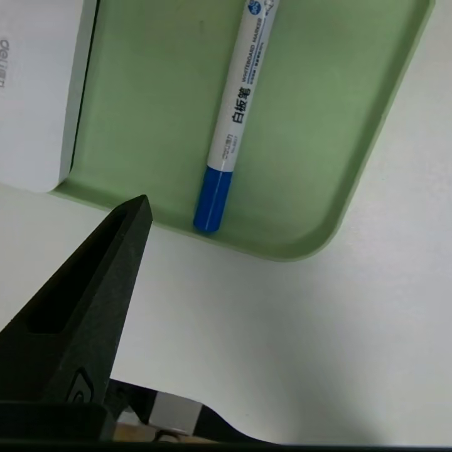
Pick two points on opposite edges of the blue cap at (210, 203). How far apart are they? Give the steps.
True size ~ 3.7 cm
Edges: (204, 231), (219, 171)
Apparent size = sqrt((219 - 204)**2 + (231 - 171)**2) = 62 px
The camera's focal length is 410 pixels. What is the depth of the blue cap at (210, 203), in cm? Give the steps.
Depth = focal length * true size / apparent size = 410 * 3.7 / 62 = 24.5 cm
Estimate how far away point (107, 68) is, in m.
0.222
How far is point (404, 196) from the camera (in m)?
0.250
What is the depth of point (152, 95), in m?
0.227
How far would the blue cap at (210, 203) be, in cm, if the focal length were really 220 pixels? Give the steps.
Depth = focal length * true size / apparent size = 220 * 3.7 / 62 = 13.1 cm
